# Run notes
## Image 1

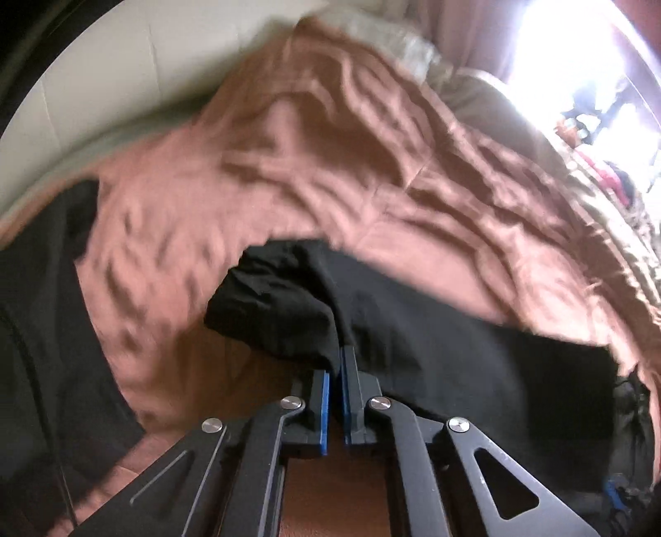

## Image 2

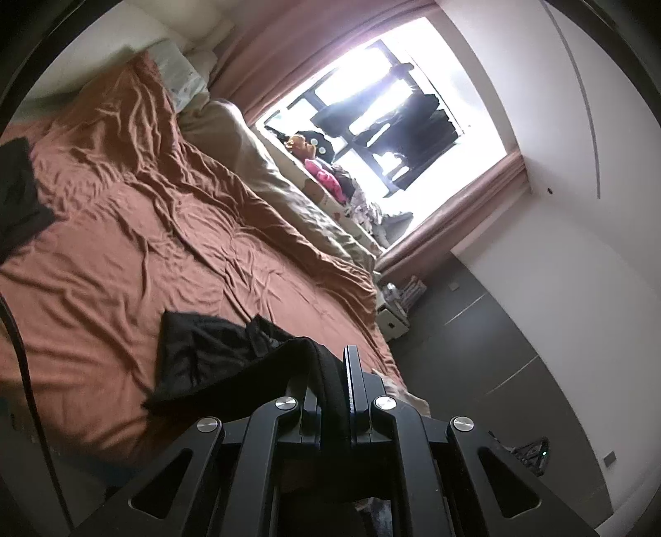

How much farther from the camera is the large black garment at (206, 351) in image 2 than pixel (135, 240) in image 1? 202 mm.
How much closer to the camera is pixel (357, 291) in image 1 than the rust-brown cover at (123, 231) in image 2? 273 mm.
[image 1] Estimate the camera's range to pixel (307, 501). 100 mm.
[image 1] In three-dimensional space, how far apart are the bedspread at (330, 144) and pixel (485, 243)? 242 mm.
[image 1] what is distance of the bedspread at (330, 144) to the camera 311 mm.
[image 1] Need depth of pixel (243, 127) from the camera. 301 mm.
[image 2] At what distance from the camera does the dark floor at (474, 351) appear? 1663 mm.
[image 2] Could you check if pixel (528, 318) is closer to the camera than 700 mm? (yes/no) No.
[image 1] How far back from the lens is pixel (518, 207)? 364 mm.
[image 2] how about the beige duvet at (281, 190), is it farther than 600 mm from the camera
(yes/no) Yes.
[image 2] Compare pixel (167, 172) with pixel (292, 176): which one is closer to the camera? Pixel (167, 172).
